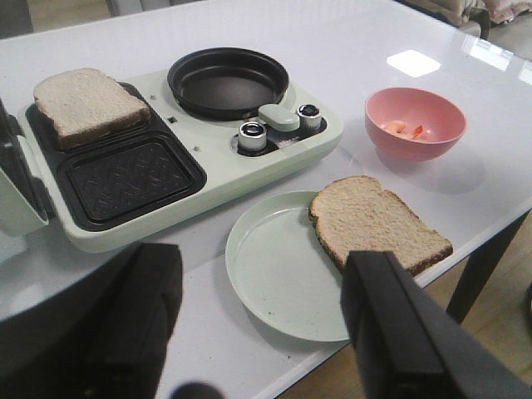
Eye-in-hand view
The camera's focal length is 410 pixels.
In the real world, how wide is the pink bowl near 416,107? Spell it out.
five inches
